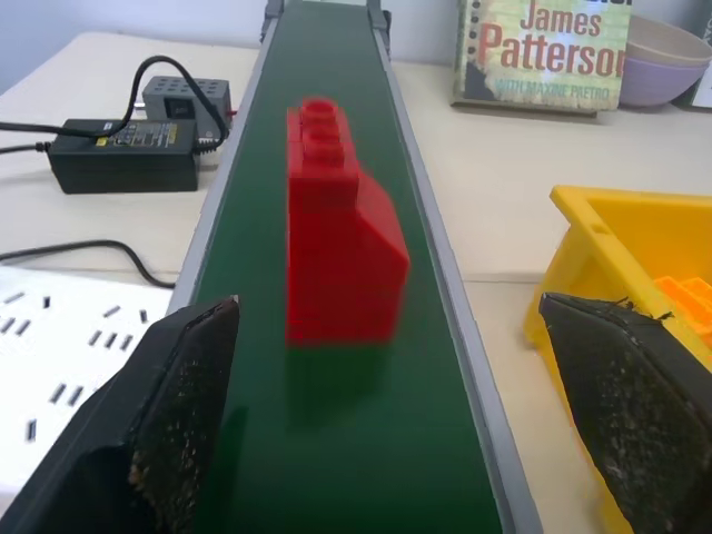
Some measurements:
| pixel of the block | (335, 250) |
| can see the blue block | false |
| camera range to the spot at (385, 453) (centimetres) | 10.7 |
